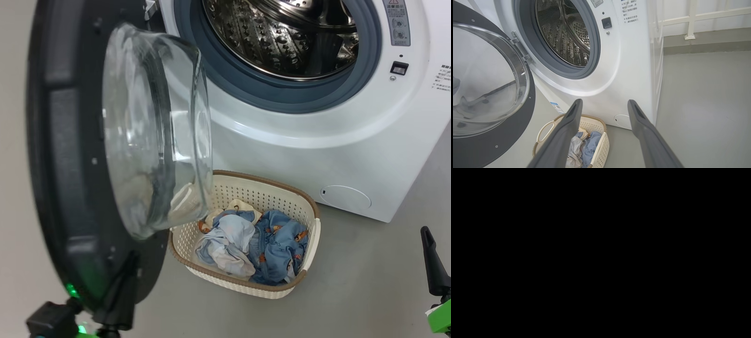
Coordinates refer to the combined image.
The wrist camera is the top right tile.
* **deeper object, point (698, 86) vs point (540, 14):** Point (698, 86).
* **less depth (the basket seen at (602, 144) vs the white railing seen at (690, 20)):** The basket.
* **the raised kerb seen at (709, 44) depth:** 27.9 in.
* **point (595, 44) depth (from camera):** 11.9 in.
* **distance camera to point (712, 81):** 22.0 in.
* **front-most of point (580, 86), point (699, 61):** Point (580, 86).
